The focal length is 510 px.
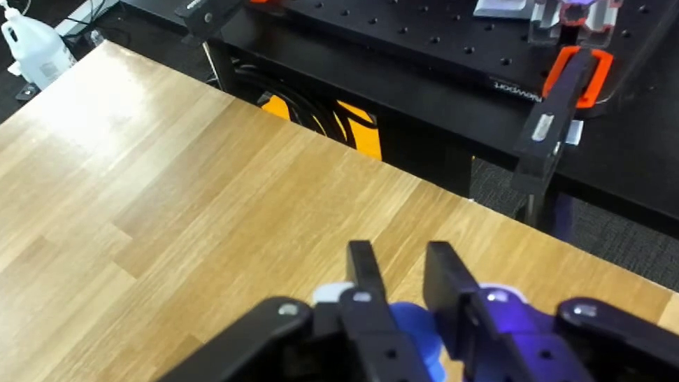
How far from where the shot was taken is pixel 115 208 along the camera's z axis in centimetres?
34.8

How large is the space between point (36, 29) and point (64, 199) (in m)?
1.407

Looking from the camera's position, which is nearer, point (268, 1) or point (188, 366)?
point (188, 366)

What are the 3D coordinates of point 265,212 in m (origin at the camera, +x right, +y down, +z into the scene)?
(-0.047, 0.014, 0.323)

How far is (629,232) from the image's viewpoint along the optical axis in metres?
1.155

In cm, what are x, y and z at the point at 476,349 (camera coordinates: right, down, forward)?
(3.4, 3.9, 12.7)

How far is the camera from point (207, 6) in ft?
1.259

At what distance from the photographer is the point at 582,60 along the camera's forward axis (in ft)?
0.970

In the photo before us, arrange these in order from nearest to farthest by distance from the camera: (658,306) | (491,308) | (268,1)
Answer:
(491,308), (658,306), (268,1)

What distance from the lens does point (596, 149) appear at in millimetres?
301

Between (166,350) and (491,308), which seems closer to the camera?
(491,308)

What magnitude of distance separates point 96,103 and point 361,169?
0.243 metres

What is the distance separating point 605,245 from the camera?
114.5cm

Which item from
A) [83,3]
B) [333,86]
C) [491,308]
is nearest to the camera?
[491,308]

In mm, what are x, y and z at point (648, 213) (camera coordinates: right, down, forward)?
(160, 12, 276)

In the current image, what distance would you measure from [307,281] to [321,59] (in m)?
0.180

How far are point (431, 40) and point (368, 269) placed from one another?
258mm

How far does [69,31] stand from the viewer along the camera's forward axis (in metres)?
1.732

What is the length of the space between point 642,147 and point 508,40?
10.6 cm

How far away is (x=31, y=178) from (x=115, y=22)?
5.424ft

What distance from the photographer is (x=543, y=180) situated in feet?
0.870

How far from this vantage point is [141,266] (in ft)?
1.033

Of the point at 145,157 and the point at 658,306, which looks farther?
the point at 145,157
